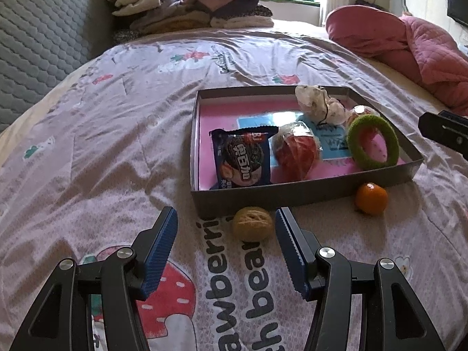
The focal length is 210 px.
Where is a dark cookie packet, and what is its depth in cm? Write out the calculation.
Pixel: (241, 159)
Edge pixels: (214, 159), (269, 155)
Span in the image = sqrt((269 - 214)^2 + (159 - 155)^2) = 55 px
Physical span: about 5.3 cm
Depth = focal length * physical span / span in the image = 210 * 5.3 / 55 = 20.2 cm
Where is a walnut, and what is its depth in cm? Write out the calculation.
Pixel: (253, 224)
Edge pixels: (252, 206), (252, 242)
Span in the image = 242 - 206 = 36 px
Physical span: about 3.1 cm
Depth = focal length * physical span / span in the image = 210 * 3.1 / 36 = 18.1 cm
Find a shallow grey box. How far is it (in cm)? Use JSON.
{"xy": [300, 192], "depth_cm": 19.1}
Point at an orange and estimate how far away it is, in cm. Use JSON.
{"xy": [371, 198], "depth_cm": 17.3}
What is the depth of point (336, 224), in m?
0.181
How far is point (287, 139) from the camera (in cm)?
20.8
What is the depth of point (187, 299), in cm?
13.5
